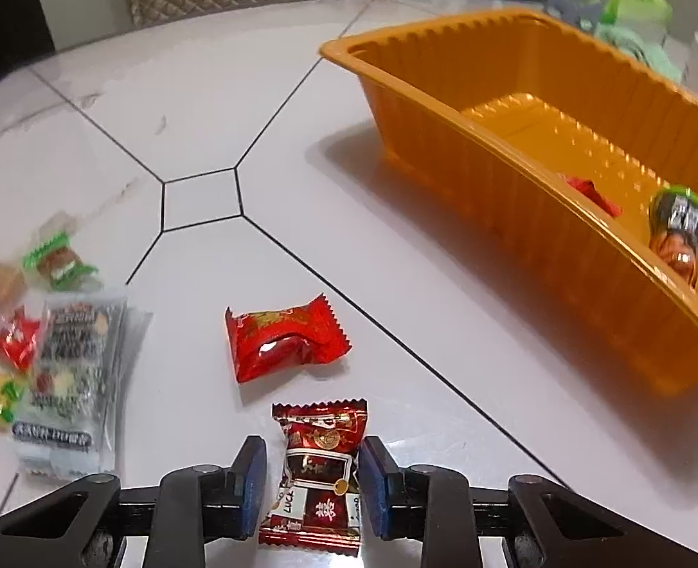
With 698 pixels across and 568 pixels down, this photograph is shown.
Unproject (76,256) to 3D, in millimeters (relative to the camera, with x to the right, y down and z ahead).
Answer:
(-137, -17, 216)

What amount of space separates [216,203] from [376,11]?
35.7 cm

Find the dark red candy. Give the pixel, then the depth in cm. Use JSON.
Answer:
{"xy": [317, 477], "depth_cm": 13.8}

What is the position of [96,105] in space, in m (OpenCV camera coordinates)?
(-0.212, -0.160, 0.354)

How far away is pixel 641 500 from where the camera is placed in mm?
157

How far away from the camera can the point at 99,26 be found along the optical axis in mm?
1120

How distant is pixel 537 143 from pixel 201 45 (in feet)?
1.081

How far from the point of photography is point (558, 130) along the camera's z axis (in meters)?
0.320

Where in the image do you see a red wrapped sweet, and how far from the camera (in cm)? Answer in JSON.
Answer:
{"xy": [284, 339], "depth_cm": 18.1}

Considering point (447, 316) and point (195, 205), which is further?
point (195, 205)

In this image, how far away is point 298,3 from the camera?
504 mm

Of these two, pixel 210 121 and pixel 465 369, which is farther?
pixel 210 121

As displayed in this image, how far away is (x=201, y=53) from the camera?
409 mm

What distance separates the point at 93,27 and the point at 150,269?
52.00 inches

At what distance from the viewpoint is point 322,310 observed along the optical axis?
19.7 cm

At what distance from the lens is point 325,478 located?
5.43 inches

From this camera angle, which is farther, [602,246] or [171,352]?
[171,352]

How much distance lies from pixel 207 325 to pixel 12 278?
0.382ft

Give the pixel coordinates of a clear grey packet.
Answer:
(78, 365)

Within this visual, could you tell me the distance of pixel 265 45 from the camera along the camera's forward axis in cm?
41.2
